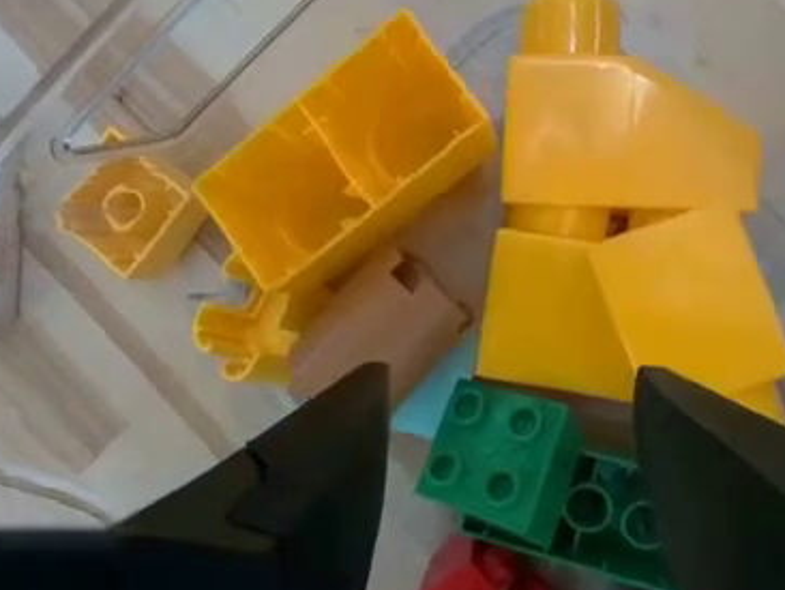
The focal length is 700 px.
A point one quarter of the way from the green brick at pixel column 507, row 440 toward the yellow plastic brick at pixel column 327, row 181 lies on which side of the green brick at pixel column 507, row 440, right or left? left
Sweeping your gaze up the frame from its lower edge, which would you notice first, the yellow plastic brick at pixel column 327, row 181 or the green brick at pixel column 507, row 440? the green brick
